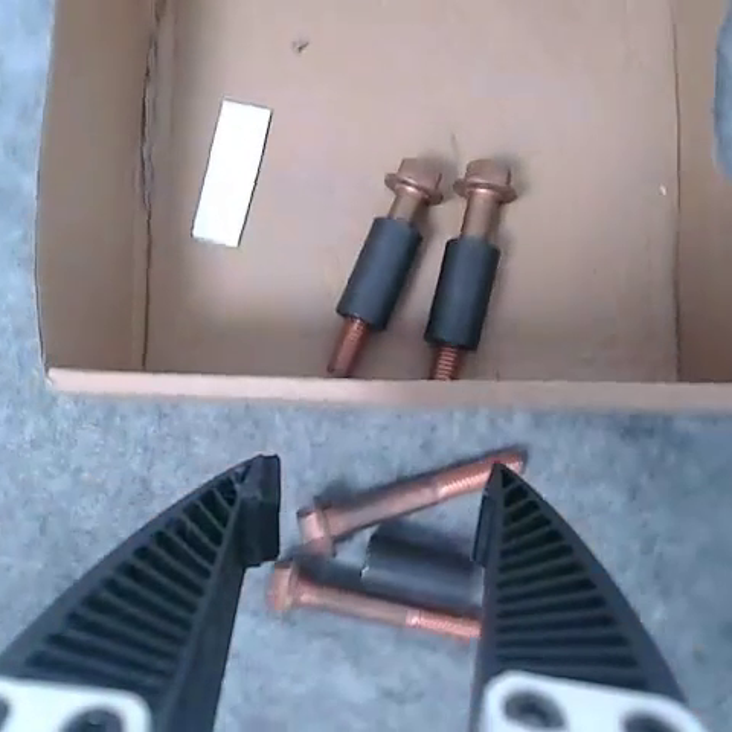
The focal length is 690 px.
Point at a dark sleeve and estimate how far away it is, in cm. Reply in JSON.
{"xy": [423, 561], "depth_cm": 21.3}
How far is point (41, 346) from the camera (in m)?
0.181
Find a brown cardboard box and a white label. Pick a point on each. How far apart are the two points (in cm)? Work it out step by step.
Brown cardboard box: at (95, 227), depth ≈ 20.9 cm
White label: at (234, 173), depth ≈ 24.1 cm
Difference in the image plane ≈ 4.5 cm
Depth difference = 24.1 − 20.9 = 3.2 cm
Distance = √(difference in the image plane² + depth difference²) = √(4.5² + 3.2²) = 5.5 cm
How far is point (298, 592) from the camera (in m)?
0.218
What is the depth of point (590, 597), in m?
0.094
